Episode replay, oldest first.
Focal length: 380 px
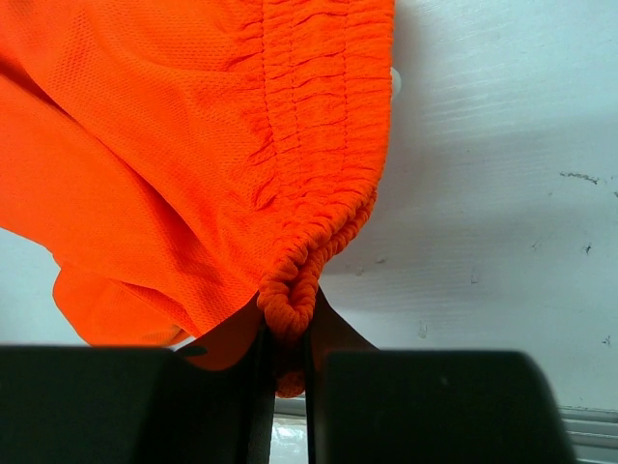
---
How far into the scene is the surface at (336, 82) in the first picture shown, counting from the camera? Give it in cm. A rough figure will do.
That's 14 centimeters.
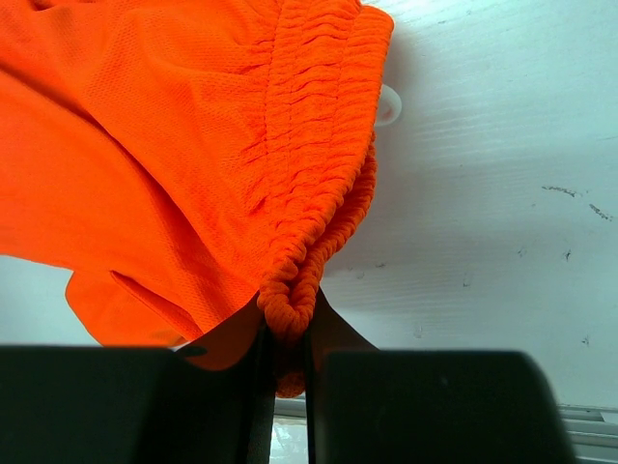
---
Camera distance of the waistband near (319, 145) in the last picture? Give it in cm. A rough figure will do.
The depth is 14 centimeters.
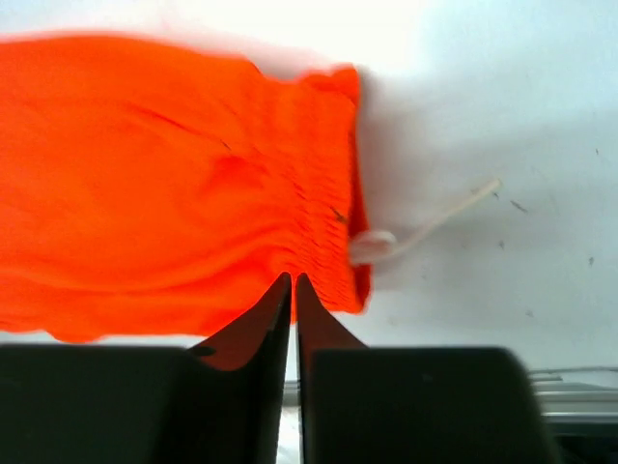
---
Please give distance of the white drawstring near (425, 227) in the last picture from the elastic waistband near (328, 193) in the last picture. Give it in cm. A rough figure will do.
7 centimeters
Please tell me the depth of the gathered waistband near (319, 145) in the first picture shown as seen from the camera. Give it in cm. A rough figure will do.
The gathered waistband near (319, 145) in the first picture shown sits about 14 centimeters away.
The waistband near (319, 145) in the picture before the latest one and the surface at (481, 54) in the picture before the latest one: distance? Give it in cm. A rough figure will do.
Around 10 centimeters, point to point.
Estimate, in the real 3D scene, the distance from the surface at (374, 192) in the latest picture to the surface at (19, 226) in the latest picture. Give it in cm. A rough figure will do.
Around 30 centimeters, point to point.
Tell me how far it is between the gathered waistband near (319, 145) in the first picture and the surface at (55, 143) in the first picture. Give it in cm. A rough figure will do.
approx 16 centimeters
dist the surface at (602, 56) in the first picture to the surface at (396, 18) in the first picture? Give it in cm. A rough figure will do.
Just about 8 centimeters.
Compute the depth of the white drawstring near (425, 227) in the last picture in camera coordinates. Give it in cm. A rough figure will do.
The depth is 25 centimeters.
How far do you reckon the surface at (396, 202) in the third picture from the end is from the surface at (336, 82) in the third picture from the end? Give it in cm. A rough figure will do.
8 centimeters
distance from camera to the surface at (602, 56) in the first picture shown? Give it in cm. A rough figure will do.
The surface at (602, 56) in the first picture shown sits about 14 centimeters away.
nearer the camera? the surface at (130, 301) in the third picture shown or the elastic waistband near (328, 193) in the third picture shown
Should be the elastic waistband near (328, 193) in the third picture shown.
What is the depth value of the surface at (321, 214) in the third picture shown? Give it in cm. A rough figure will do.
Around 23 centimeters.
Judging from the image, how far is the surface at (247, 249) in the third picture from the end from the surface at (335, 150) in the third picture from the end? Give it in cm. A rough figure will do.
Around 6 centimeters.
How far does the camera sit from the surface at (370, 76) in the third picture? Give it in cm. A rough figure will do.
Estimated at 22 centimeters.
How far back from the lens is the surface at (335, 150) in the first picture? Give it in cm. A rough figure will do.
14 centimeters, roughly.
